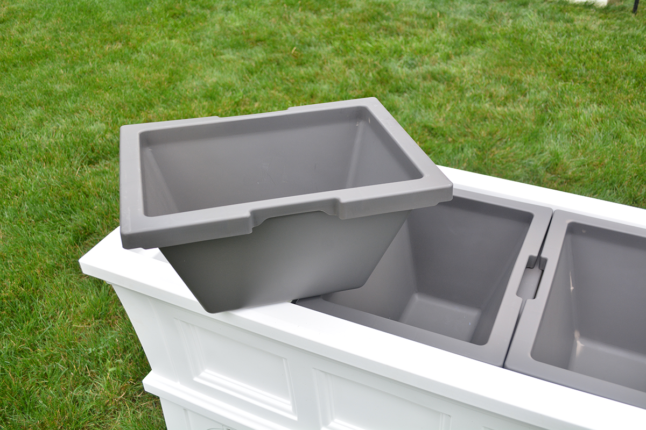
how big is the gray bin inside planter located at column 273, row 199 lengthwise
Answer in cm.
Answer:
41.9 centimetres.
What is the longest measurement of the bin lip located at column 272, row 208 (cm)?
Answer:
36.9 centimetres.
